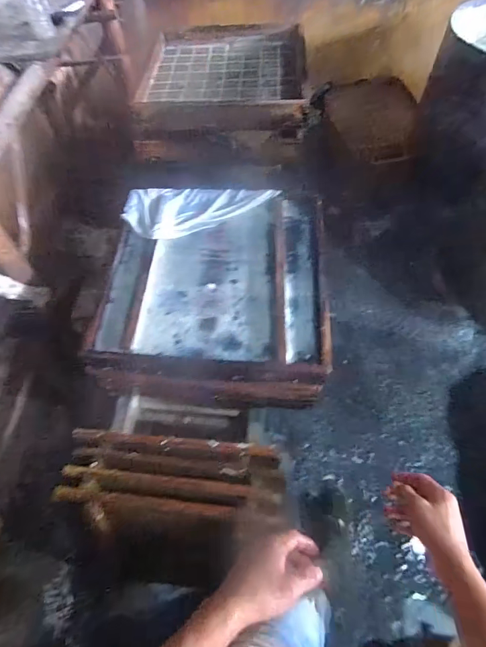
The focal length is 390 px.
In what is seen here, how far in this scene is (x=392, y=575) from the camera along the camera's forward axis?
1224mm

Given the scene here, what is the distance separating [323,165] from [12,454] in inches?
68.81

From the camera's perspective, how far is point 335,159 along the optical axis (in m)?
1.891

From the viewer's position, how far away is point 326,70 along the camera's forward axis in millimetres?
2041

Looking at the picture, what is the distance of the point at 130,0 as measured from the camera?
1.921m

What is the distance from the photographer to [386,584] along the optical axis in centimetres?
122.0

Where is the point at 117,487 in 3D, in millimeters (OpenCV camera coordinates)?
(-296, 371, 917)

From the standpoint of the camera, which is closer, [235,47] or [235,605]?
[235,605]

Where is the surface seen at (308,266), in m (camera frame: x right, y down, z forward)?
(0.159, -0.154, 1.016)

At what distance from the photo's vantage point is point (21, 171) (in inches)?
41.16

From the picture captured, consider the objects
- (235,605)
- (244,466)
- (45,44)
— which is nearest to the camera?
(235,605)

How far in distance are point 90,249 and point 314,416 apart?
4.366 feet

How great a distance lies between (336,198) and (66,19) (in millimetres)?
1351

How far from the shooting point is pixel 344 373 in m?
1.573

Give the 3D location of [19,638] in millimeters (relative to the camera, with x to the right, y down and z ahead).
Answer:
(-634, 873, 1120)

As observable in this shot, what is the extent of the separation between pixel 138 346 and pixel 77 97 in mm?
1871

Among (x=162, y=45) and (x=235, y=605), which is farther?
(x=162, y=45)

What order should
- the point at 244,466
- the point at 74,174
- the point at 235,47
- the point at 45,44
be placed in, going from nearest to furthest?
the point at 244,466 < the point at 45,44 < the point at 235,47 < the point at 74,174

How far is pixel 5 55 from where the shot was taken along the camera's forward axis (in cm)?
112.5

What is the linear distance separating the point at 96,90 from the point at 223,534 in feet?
6.274

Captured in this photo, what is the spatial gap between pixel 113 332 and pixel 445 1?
2180 mm

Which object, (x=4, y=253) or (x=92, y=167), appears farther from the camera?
(x=92, y=167)

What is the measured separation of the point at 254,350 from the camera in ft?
2.985
